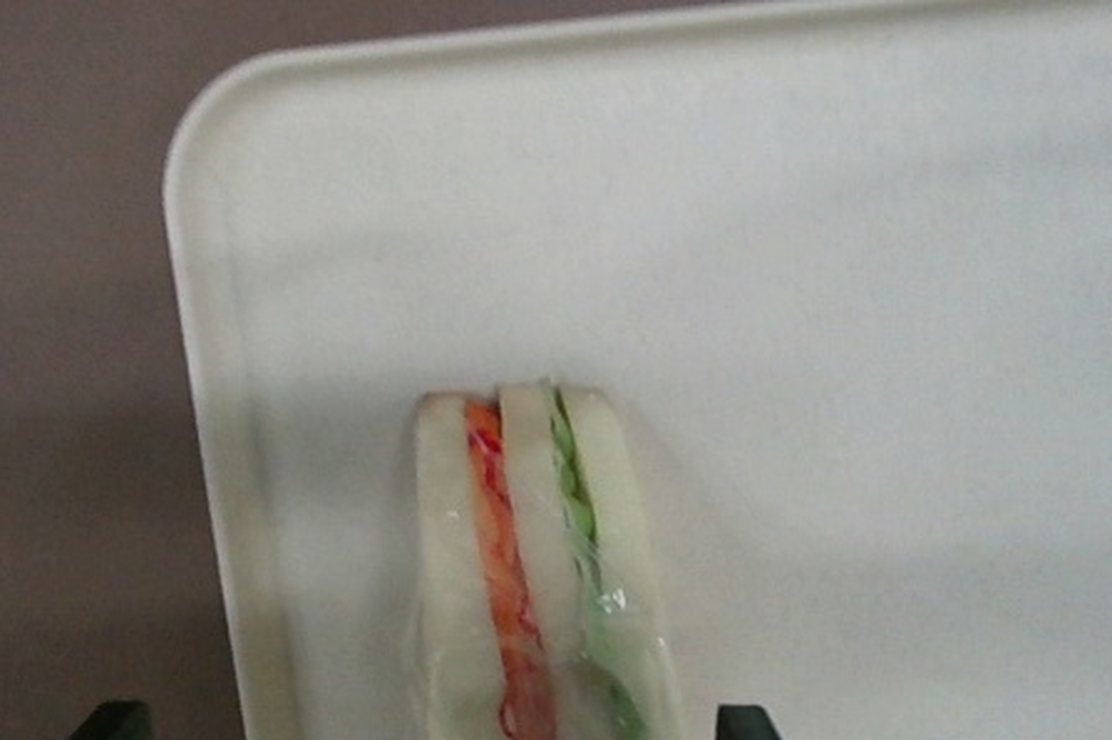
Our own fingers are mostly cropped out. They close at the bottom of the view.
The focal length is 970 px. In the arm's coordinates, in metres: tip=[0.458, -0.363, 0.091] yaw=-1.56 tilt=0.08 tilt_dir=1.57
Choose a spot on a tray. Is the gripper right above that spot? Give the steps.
Tray: pixel (956, 296)
Where the gripper would land: (463, 648)
Gap right in the picture ≈ 0.113 m
Gap up in the picture ≈ 0.067 m
Picture right, in the arm's axes = (cos(yaw), sin(yaw)) = (cos(-1.56), sin(-1.56)) = (0.011, -1.000)
Picture up, in the arm's axes = (-sin(yaw), cos(yaw)) = (1.000, 0.011)
Move = gap right × picture right + gap up × picture up = 0.113 × (0.011, -1.000) + 0.067 × (1.000, 0.011) = (0.068, -0.112) m
Target = tip + move = (0.458, -0.363) + (0.068, -0.112) = (0.526, -0.475) m
Length of the move = √(0.068² + (-0.112)²) = 0.131 m
Lined up (within 0.02 m)? 0.131 ≥ 0.02, so no
